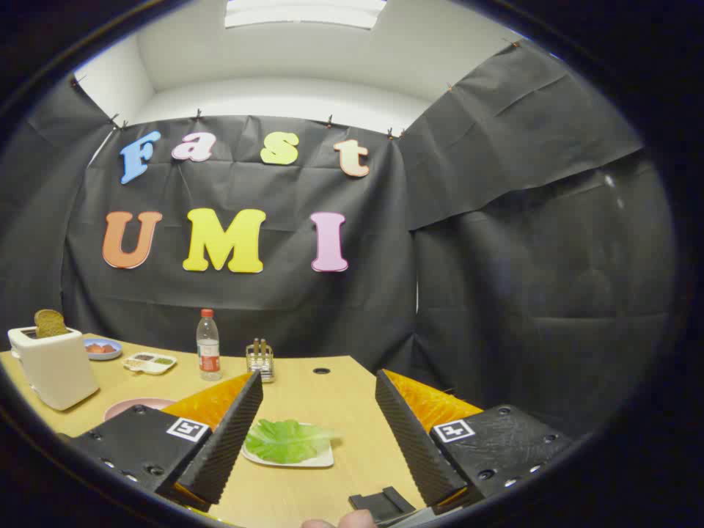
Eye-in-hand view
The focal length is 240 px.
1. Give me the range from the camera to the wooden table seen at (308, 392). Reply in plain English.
The depth of the wooden table seen at (308, 392) is 50.7 centimeters.
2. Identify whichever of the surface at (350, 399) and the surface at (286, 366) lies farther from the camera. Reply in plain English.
Depth comparison of the surface at (350, 399) and the surface at (286, 366): the farther is the surface at (286, 366).
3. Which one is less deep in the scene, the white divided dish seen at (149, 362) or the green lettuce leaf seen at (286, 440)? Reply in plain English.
For the white divided dish seen at (149, 362) versus the green lettuce leaf seen at (286, 440), closer to the camera is the green lettuce leaf.
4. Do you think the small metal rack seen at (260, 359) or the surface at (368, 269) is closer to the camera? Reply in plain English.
Of the small metal rack seen at (260, 359) and the surface at (368, 269), the lower depth value goes to the small metal rack seen at (260, 359).
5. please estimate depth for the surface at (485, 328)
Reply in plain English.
The camera is separated from the surface at (485, 328) by 70.9 centimeters.
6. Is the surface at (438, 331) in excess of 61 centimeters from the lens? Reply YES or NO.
YES.
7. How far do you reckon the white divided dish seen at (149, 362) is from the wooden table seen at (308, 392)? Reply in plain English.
Taking depth into account, the white divided dish seen at (149, 362) and the wooden table seen at (308, 392) are 50.8 centimeters apart.
